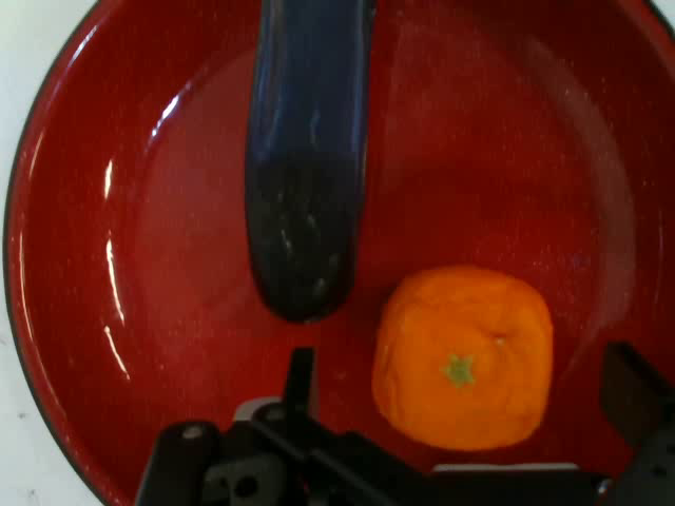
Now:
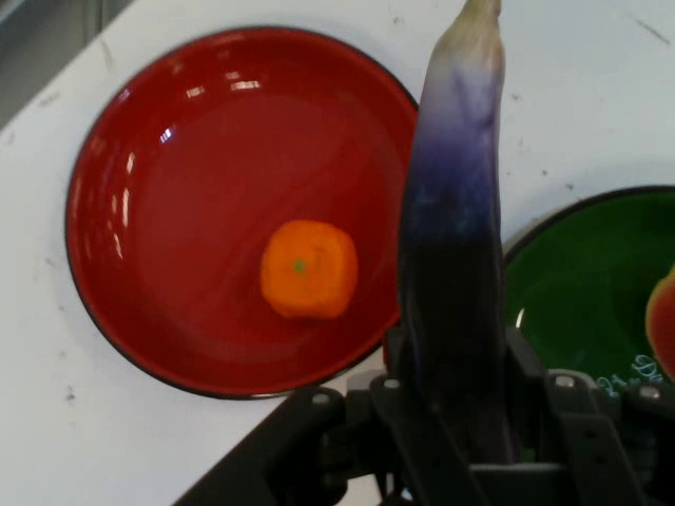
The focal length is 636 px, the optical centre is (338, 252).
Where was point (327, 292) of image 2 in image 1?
[521, 422]
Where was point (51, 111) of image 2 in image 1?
out of view
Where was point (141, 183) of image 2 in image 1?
[137, 192]
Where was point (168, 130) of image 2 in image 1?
[177, 97]
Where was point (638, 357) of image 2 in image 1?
out of view
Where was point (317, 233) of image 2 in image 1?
[494, 302]
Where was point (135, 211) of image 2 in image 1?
[129, 241]
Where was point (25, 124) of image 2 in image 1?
out of view
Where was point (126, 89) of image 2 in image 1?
[93, 21]
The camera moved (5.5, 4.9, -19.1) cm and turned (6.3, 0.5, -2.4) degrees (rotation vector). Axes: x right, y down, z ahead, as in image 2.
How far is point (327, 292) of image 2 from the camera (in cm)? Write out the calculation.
Match in image 1: (521, 422)
Lens distortion: small
Corrected for the turn = (521, 422) rotated by (-6.3, -0.5, 2.4) degrees = (513, 507)
Shift in y = 507 − 292 = 215 px
Pixels from centre = 507 − 252 = 255 px
Depth = (focal length × move down − pixels from centre × move ahead) / shift = (636 × 4.9 − 255 × (-19.1)) / 215 = (3116.4 − (-4870.5)) / 215 = 7986.9 / 215 = 37.1 cm
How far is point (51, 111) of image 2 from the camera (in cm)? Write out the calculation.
Match in image 1: out of view, so can't triangulate
Estimated depth ≈ 47.1 cm
